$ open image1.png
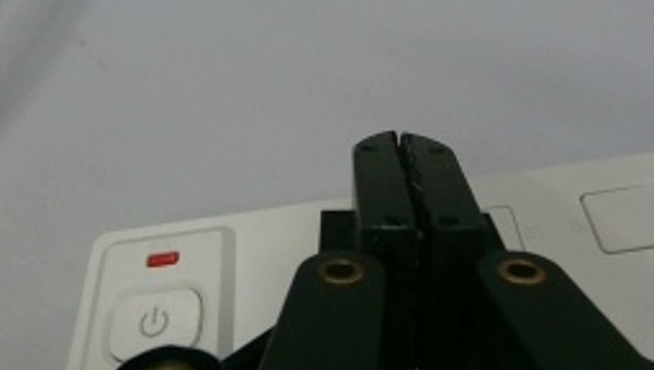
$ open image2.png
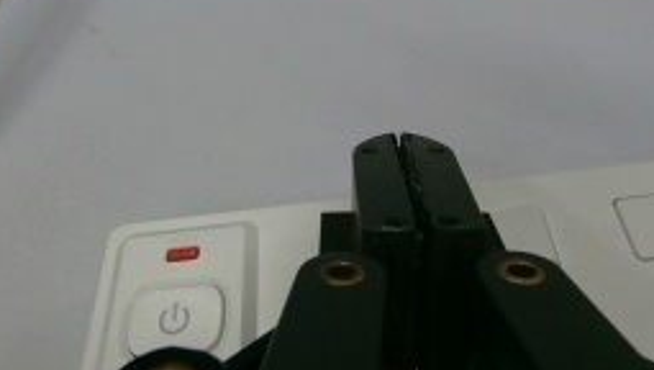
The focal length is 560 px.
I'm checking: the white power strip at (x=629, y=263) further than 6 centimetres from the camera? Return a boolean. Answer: True
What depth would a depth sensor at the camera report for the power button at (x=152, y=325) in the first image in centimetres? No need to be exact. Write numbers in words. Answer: Eleven centimetres
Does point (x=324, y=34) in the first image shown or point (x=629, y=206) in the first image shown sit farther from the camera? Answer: Point (x=324, y=34) in the first image shown
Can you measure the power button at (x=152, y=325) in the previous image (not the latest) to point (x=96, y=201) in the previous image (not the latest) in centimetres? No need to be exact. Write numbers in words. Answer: Six centimetres
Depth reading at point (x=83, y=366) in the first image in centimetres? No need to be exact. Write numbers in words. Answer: Eleven centimetres
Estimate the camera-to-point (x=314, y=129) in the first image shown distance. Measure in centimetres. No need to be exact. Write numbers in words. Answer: Seventeen centimetres
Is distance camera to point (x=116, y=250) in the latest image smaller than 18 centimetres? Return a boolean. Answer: True
